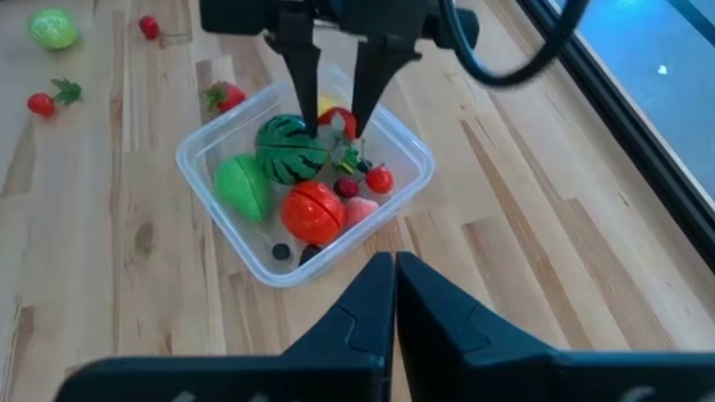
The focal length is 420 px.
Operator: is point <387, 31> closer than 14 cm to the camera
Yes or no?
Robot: No
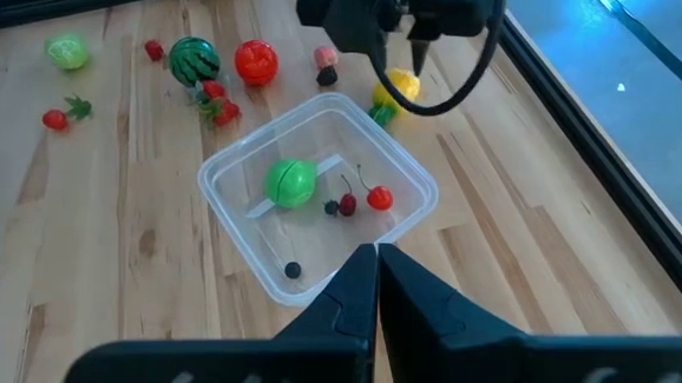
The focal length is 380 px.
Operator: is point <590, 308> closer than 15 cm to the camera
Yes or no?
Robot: No
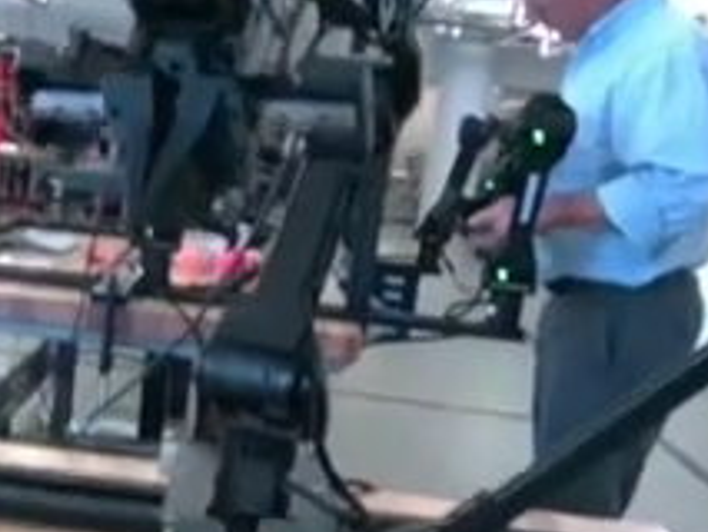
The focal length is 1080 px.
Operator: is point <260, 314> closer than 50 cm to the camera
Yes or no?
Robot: No
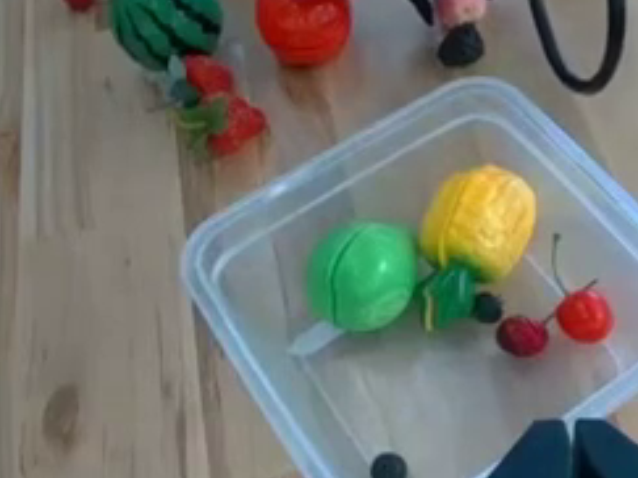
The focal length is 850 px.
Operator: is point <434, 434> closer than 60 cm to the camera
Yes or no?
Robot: Yes
